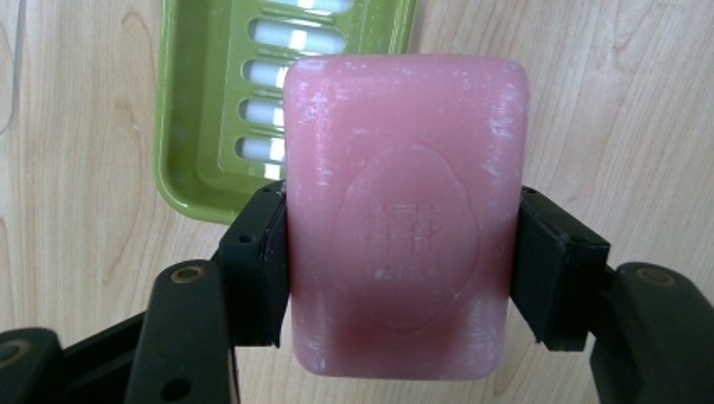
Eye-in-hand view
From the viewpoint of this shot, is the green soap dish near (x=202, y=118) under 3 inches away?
No
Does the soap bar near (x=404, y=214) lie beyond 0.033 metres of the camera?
Yes
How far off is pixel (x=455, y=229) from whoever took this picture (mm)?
Roughly 74 millimetres.
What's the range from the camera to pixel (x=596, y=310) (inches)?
Estimated at 2.8 inches.
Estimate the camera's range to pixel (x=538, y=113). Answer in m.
0.173 metres, roughly.
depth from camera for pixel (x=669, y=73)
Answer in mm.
The depth is 168 millimetres.
